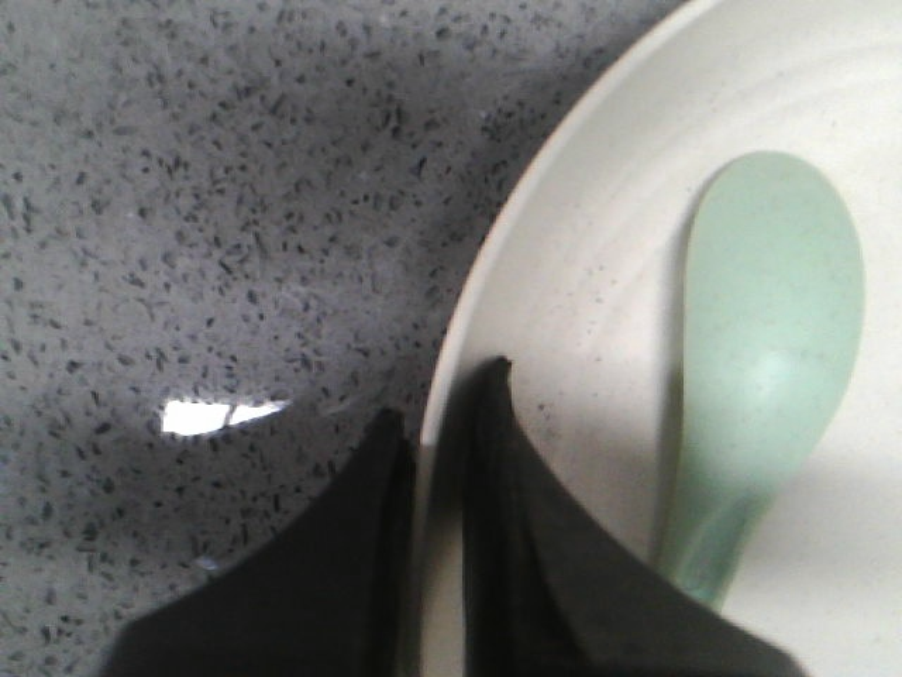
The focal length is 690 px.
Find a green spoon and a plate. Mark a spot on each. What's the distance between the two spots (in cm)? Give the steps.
Green spoon: pixel (775, 278), depth ≈ 14.3 cm
Plate: pixel (571, 292), depth ≈ 13.9 cm
Difference across the image ≈ 4.3 cm
Depth difference = 14.3 − 13.9 = 0.4 cm
Total distance = √(difference across the image² + depth difference²) = √(4.3² + 0.4²) = 4.3 cm
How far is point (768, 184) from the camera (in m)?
0.143
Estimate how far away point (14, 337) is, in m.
0.132
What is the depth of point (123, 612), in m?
0.133
